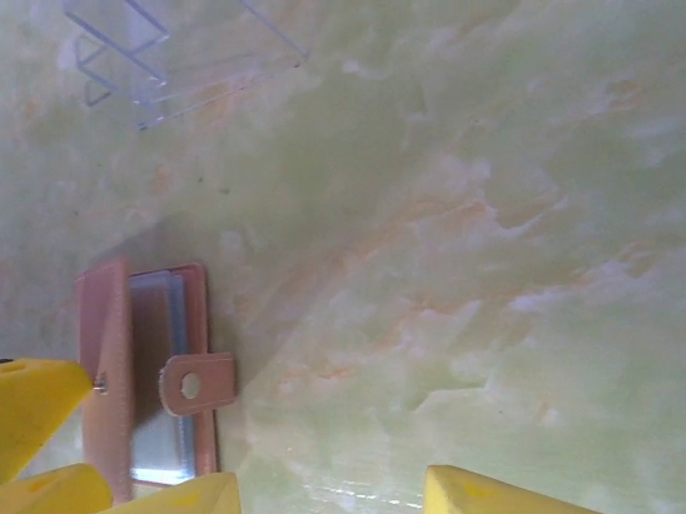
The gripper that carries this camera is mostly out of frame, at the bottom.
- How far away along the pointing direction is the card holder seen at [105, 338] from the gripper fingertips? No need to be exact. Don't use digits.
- Twelve centimetres
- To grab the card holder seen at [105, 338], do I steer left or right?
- Left
